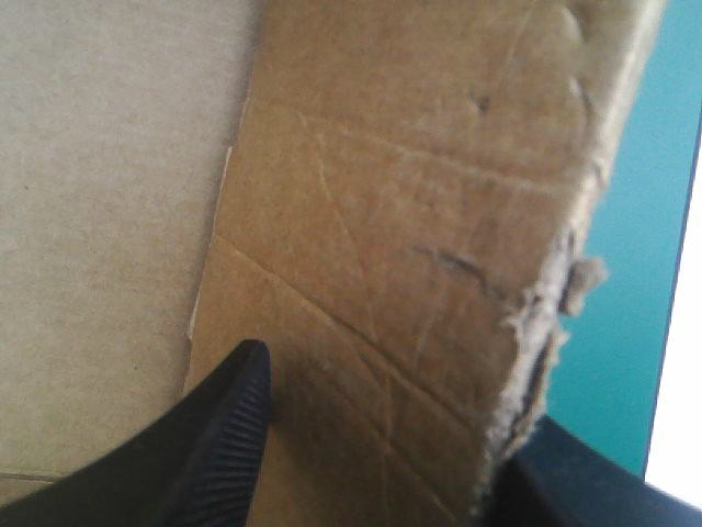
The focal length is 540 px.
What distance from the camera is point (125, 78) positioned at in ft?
0.522

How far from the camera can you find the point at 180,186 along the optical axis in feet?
0.553

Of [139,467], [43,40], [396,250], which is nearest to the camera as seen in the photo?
[139,467]

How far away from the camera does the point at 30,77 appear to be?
0.507 feet

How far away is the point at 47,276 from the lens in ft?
0.548

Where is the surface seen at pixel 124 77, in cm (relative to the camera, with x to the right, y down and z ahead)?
(-6.6, -4.7, 15.9)

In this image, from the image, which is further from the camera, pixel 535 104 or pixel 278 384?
pixel 278 384

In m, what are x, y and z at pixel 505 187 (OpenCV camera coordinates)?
(0.023, -0.008, 0.081)

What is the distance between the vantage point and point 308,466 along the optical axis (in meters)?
0.113

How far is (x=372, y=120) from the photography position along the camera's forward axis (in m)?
0.109

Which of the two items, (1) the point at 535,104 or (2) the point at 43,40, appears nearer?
(1) the point at 535,104

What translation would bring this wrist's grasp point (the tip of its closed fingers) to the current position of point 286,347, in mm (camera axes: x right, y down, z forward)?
(-16, -7, 2)

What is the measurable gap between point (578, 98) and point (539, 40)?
12mm

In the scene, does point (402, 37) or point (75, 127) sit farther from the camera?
point (75, 127)

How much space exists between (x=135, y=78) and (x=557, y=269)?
0.135 m

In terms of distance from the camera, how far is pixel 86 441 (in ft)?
0.593

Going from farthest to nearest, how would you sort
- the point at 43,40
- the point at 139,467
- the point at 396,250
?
the point at 43,40
the point at 396,250
the point at 139,467

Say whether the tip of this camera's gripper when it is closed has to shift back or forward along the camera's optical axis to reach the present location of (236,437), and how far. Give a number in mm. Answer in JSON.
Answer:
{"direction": "back", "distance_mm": 30}

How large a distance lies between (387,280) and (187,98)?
0.324 ft

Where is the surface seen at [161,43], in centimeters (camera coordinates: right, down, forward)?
(-5.5, -5.7, 15.9)

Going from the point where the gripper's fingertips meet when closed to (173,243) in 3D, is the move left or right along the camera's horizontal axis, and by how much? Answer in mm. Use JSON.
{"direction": "left", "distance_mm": 57}

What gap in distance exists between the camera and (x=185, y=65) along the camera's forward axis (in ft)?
0.530

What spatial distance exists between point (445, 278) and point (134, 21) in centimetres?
12.4

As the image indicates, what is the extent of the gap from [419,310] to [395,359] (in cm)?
1.0

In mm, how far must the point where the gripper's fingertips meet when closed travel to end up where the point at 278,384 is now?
18

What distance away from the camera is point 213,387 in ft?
0.311

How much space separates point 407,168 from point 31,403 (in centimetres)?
15.0
